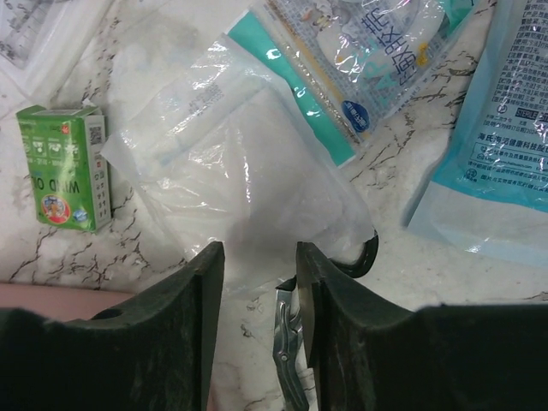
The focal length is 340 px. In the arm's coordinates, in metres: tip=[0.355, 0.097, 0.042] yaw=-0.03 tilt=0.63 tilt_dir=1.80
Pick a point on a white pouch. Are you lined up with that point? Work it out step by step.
White pouch: at (225, 162)
Where the gripper would land, going straight down: (269, 231)
Offset right in the image ~ -0.022 m
Offset up in the image ~ 0.034 m
Image right, in the arm's axes = (cos(yaw), sin(yaw)) = (cos(-0.03), sin(-0.03)) = (1.000, -0.030)
Image up, in the arm's axes = (-sin(yaw), cos(yaw)) = (0.030, 1.000)
Move = offset right * image right + offset up * image up = -0.022 * (1.000, -0.030) + 0.034 * (0.030, 1.000) = (-0.021, 0.035) m
New position = tip + move = (0.355, 0.097) + (-0.021, 0.035) = (0.334, 0.132) m
Distance to move = sqrt((-0.021)**2 + 0.035**2) = 0.041 m
Lined up (within 0.02 m)? 0.041 >= 0.02, so no
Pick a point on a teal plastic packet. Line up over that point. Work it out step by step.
Teal plastic packet: at (484, 203)
Where the gripper would land, going straight down: (269, 231)
Offset right in the image ~ 0.095 m
Offset up in the image ~ 0.021 m
Image right, in the arm's axes = (cos(yaw), sin(yaw)) = (cos(-0.03), sin(-0.03)) = (1.000, -0.030)
Image up, in the arm's axes = (-sin(yaw), cos(yaw)) = (0.030, 1.000)
Move = offset right * image right + offset up * image up = 0.095 * (1.000, -0.030) + 0.021 * (0.030, 1.000) = (0.096, 0.018) m
New position = tip + move = (0.355, 0.097) + (0.096, 0.018) = (0.451, 0.115) m
Distance to move = sqrt(0.096**2 + 0.018**2) = 0.098 m
Lined up before moving (within 0.02 m)? 0.098 >= 0.02, so no
